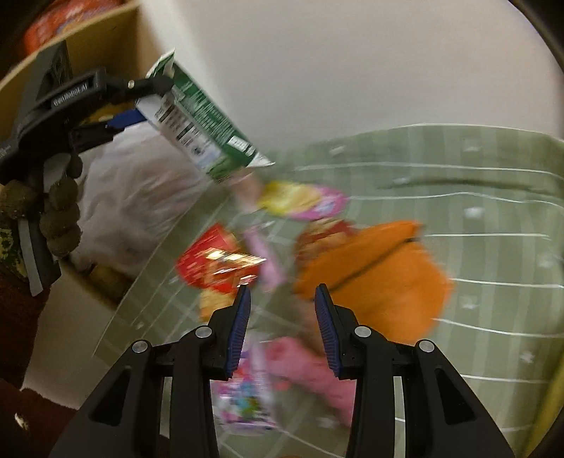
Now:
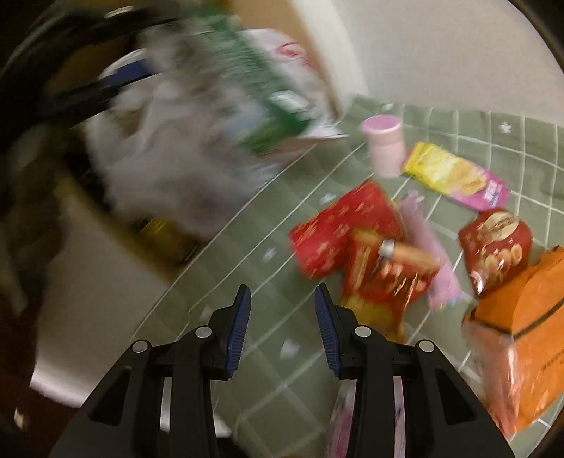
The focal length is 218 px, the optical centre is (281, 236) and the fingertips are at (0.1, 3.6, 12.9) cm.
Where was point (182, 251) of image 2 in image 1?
[120, 286]
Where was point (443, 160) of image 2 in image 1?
[287, 190]
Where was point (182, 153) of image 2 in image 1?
[111, 216]
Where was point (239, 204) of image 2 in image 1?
[152, 247]
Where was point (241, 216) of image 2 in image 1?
[155, 255]
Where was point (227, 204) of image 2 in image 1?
[143, 249]
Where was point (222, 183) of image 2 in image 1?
[138, 235]
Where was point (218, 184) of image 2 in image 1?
[136, 236]
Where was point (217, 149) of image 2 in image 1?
[134, 211]
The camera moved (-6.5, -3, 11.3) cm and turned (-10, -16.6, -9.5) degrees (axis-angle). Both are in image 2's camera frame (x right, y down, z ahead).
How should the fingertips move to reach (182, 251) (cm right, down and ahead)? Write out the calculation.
In image 1: (120, 286)
Lens distortion: too large to triangulate
Depth by eye ~ 28.1 cm
Right of the camera ~ -13.8 cm
Down from the camera ~ 2.1 cm
From the fingertips = (right, down, depth) - fingertips = (-13.8, 2.1, 28.1) - (0.1, 3.6, 12.9) = (-13.9, -1.5, 15.2) cm
Between the fingers? no
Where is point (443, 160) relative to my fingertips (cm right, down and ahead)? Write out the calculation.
In image 1: (287, 190)
Lens distortion: too large to triangulate
Depth by eye ~ 18.3 cm
Right of the camera ~ 18.1 cm
Down from the camera ~ -8.6 cm
From the fingertips = (right, down, depth) - fingertips = (18.1, -8.6, 18.3) - (0.1, 3.6, 12.9) = (18.0, -12.2, 5.4) cm
Between the fingers? no
